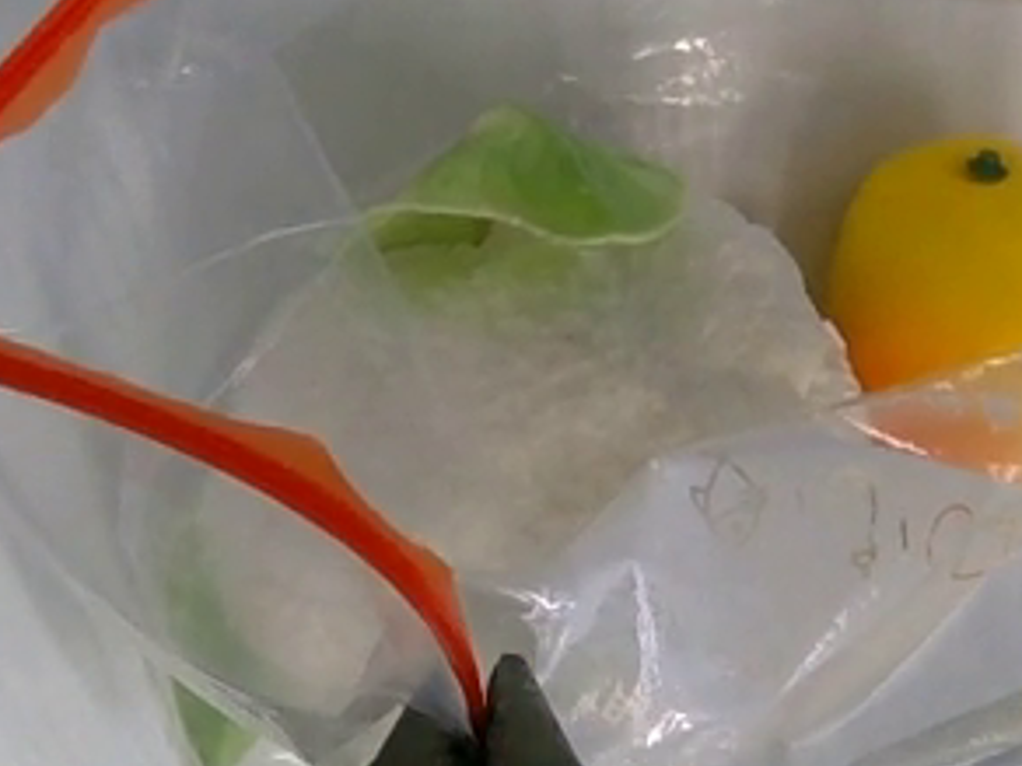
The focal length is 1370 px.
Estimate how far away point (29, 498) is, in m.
0.25
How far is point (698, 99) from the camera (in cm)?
24.3
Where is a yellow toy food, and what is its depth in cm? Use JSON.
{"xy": [974, 246], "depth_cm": 24.7}
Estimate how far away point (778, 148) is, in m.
0.25
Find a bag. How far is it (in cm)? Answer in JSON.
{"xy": [530, 19], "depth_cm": 22.5}
